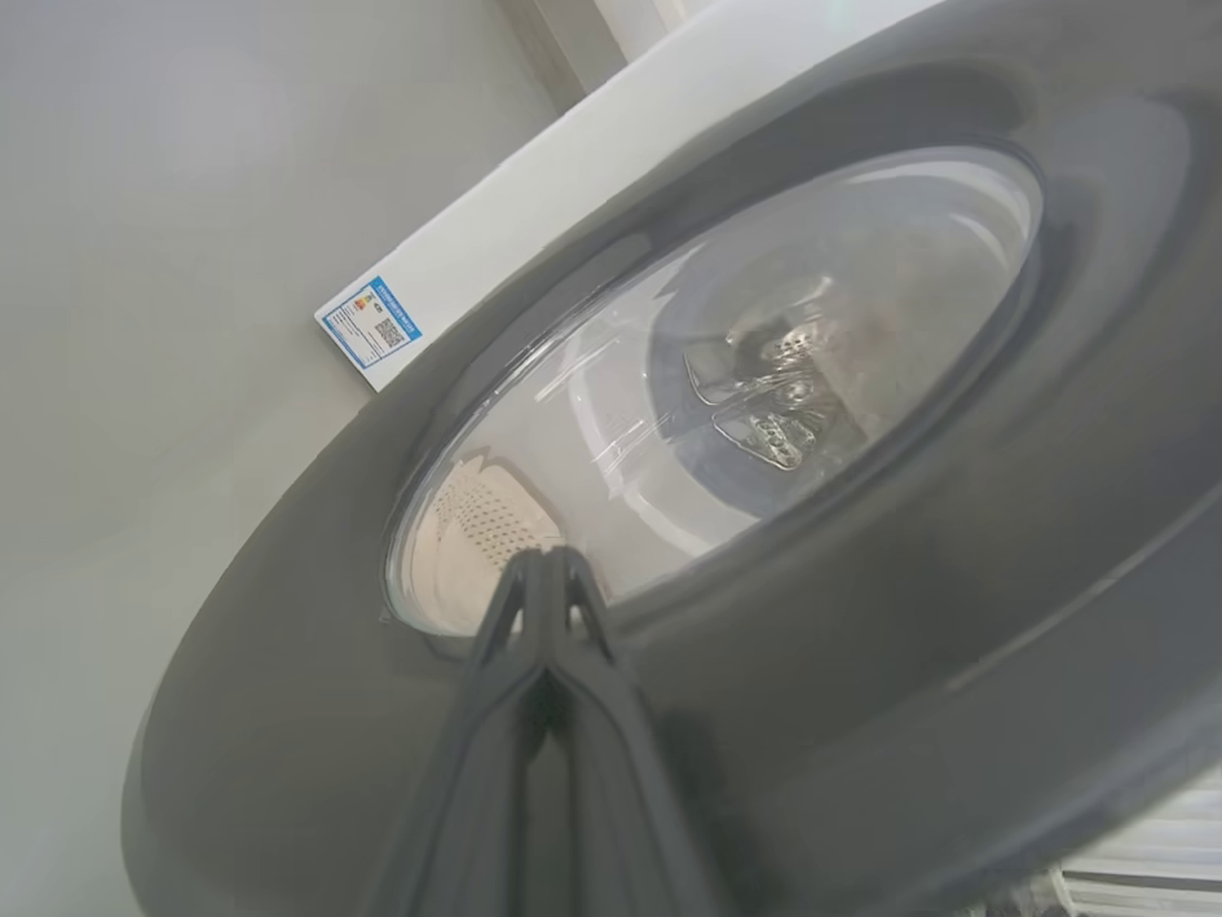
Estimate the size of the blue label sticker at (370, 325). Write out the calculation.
True span: about 6.6 cm
Edges: (350, 297), (391, 354)
Span in the image = sqrt((391 - 350)^2 + (354 - 297)^2) = 70 px
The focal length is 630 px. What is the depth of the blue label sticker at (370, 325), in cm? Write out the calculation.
Distance = focal length * true span / span in the image = 630 * 6.6 / 70 = 59.4 cm
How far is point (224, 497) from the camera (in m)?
0.583
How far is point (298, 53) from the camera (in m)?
0.793
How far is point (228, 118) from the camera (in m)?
0.704
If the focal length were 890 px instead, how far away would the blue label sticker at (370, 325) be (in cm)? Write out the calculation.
Distance = focal length * true span / span in the image = 890 * 6.6 / 70 = 83.9 cm
